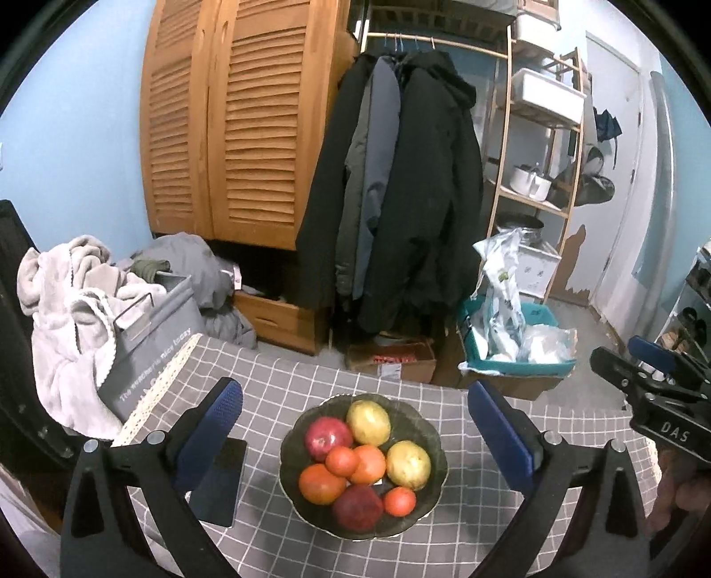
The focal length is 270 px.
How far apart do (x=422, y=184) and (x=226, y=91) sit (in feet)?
2.063

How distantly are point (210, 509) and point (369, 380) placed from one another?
1.200 ft

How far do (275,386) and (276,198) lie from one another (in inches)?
20.34

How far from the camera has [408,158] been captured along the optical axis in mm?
534

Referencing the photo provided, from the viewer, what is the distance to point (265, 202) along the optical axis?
28.93 inches

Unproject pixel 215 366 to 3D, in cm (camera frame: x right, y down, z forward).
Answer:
(-27.8, 13.3, 48.9)

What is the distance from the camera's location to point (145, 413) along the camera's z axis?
356 millimetres

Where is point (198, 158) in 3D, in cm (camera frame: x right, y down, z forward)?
(-49.5, -45.1, 68.2)

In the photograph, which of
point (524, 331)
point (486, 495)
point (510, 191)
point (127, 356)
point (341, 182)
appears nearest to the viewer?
point (486, 495)

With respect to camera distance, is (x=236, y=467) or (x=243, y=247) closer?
(x=236, y=467)

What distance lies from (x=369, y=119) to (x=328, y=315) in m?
0.685

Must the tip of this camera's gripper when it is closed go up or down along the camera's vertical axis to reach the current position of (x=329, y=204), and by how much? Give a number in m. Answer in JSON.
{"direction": "up", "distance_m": 0.265}

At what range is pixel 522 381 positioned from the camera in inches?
24.47

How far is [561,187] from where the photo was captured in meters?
0.709

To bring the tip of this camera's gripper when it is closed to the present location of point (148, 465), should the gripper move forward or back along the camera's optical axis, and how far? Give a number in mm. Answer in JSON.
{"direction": "back", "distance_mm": 81}

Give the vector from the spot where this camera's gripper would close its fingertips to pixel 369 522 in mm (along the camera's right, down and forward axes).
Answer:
(20, 242, 125)

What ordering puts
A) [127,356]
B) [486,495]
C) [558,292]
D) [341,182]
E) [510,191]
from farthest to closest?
[558,292] → [510,191] → [341,182] → [127,356] → [486,495]

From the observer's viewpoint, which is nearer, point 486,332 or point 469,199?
point 469,199

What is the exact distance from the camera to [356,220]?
0.616 m

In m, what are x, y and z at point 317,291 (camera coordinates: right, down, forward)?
(-0.096, -0.023, 0.730)

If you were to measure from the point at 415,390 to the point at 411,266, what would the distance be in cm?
29.3

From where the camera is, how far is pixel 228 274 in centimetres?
84.6

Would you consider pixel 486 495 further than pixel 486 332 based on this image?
No

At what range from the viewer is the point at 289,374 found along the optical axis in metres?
0.496

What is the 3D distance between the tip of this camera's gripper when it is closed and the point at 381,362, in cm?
77.5

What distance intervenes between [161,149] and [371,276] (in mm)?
879

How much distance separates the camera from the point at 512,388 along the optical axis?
0.641 metres
